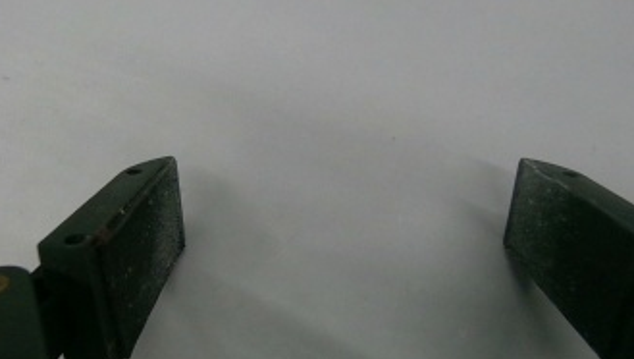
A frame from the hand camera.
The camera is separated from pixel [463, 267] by 3.9 in.
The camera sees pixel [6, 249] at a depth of 3.8 in.
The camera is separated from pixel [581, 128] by 4.6 in.
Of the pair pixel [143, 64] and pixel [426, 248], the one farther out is pixel [143, 64].
